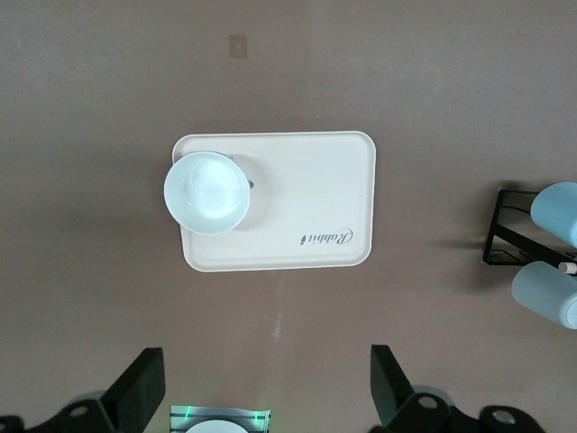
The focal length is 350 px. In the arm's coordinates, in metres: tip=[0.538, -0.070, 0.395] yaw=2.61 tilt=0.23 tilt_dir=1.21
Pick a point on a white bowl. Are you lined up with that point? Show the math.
White bowl: pixel (207, 187)
Where the gripper would land: (273, 179)
Offset right in the image ≈ -0.099 m
Offset up in the image ≈ -0.005 m
Image right, in the arm's axes = (cos(yaw), sin(yaw)) = (cos(2.61), sin(2.61)) = (-0.862, 0.507)
Image up, in the arm's axes = (-sin(yaw), cos(yaw)) = (-0.507, -0.862)
Move = offset right × image right + offset up × image up = -0.099 × (-0.862, 0.507) + (-0.005) × (-0.507, -0.862) = (0.088, -0.046) m
Target = tip + move = (0.538, -0.070) + (0.088, -0.046) = (0.626, -0.116) m
Distance to move = √(0.088² + (-0.046)²) = 0.099 m
Lined up (within 0.02 m)? 0.099 ≥ 0.02, so no
